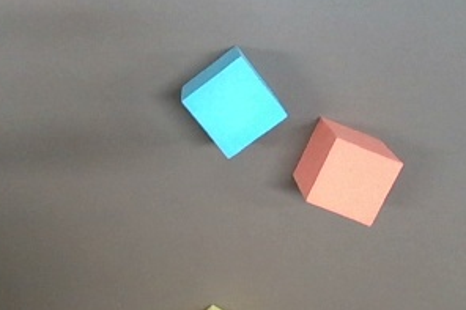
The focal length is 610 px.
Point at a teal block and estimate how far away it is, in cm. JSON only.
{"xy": [229, 98], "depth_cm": 47.1}
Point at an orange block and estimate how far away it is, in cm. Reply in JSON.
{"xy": [347, 169], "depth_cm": 48.1}
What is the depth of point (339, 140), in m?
0.475
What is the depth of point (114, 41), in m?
0.518
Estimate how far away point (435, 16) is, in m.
0.504
